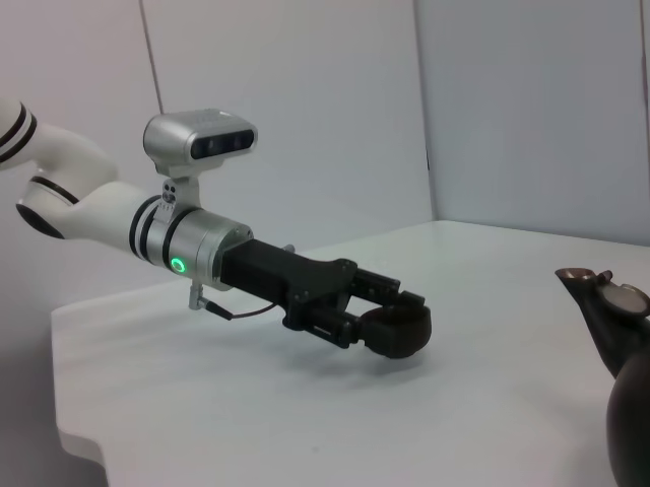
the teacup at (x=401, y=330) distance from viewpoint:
42.7 cm
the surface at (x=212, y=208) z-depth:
85.0 cm
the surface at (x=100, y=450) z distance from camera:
38.8 cm
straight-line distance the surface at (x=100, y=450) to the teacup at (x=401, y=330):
20.9 cm
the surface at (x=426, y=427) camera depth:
36.0 cm
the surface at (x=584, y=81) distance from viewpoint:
71.2 cm
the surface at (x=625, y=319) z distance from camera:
31.2 cm
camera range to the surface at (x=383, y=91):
94.5 cm
